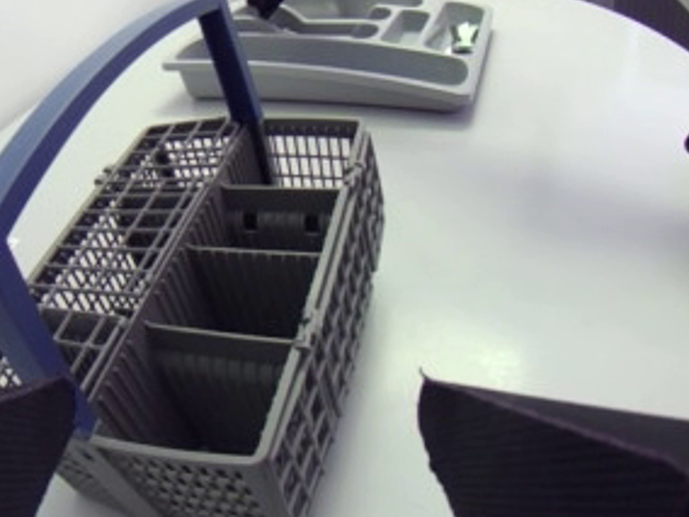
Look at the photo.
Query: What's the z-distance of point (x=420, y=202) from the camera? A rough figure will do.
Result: 45 cm.
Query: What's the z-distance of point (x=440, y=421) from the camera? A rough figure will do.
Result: 10 cm.
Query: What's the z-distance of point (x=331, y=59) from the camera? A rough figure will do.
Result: 61 cm.
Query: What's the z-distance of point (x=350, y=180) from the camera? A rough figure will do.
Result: 28 cm.
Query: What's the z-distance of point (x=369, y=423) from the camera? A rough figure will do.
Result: 31 cm.
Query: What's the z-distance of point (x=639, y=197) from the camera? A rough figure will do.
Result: 43 cm.
